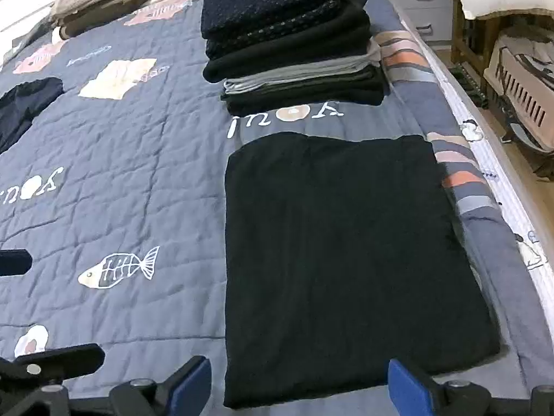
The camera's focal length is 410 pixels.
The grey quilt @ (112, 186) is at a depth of 25 inches.
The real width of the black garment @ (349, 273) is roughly 10 inches.
